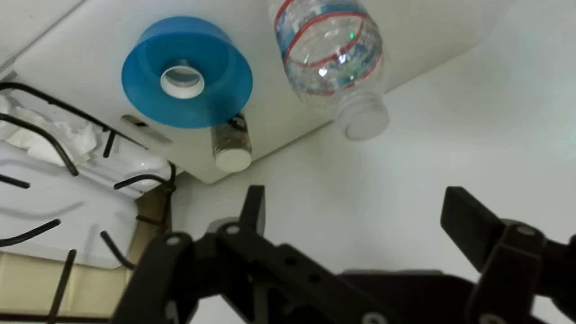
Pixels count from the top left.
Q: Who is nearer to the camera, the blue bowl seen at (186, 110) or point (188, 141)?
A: The blue bowl seen at (186, 110).
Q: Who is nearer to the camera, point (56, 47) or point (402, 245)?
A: Point (56, 47).
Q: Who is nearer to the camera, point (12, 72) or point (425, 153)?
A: Point (12, 72).
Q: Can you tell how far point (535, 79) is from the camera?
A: 39.5 centimetres.
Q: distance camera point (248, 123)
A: 45.9 centimetres.
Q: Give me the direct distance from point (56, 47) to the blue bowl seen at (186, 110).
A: 12.9 centimetres.
